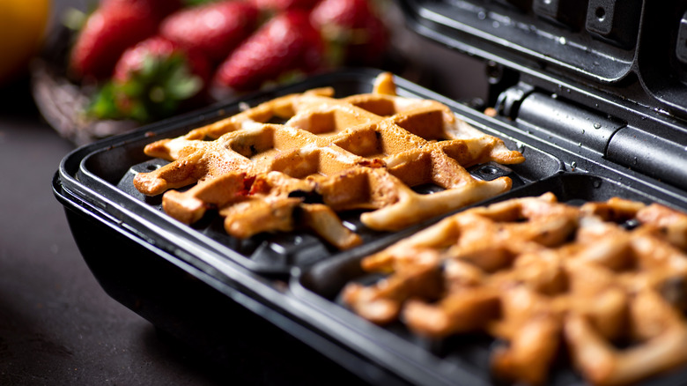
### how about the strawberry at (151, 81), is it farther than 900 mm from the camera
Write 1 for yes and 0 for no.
0

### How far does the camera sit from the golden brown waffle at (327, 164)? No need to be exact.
348 mm.

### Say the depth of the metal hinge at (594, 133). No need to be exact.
356 mm.

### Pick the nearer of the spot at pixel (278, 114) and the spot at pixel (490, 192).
The spot at pixel (490, 192).

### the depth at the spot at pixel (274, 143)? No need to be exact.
366 mm.

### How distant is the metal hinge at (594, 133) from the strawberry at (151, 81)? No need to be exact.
211 mm.

